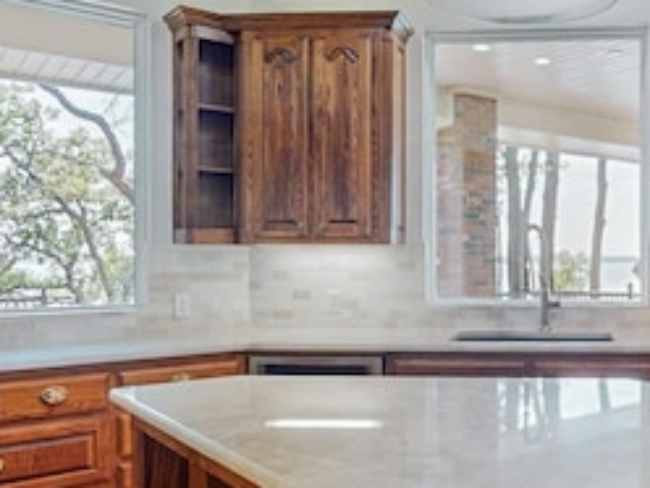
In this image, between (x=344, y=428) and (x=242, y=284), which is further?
(x=242, y=284)

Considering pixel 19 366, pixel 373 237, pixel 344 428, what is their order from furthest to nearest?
pixel 373 237, pixel 19 366, pixel 344 428

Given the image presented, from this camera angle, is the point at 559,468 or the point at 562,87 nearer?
the point at 559,468

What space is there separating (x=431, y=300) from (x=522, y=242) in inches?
21.7

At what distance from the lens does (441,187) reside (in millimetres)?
4093

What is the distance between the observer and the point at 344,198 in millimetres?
3850

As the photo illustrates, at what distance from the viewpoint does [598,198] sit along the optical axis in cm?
392

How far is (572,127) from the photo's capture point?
3.97m

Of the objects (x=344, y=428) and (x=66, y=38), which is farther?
(x=66, y=38)

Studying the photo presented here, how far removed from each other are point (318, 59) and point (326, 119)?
29 centimetres

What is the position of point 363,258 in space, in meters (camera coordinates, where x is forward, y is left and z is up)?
(4.17, -0.22, -0.08)

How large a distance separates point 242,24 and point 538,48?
4.83 ft

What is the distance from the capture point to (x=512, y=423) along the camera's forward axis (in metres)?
1.66

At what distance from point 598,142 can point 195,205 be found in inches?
79.0

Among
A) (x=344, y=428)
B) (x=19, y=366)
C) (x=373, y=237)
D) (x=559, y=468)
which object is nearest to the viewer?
(x=559, y=468)

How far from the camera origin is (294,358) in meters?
3.65

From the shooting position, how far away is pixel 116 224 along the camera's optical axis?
4.01 m

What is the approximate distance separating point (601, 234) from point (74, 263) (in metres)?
2.52

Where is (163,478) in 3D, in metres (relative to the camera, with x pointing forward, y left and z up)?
(2.18, 0.41, -0.61)

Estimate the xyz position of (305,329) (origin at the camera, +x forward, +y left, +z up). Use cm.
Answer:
(417, 8, -44)

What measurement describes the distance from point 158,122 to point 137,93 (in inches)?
6.5

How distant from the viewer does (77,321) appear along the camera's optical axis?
3832mm

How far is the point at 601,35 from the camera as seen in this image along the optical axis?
389 cm
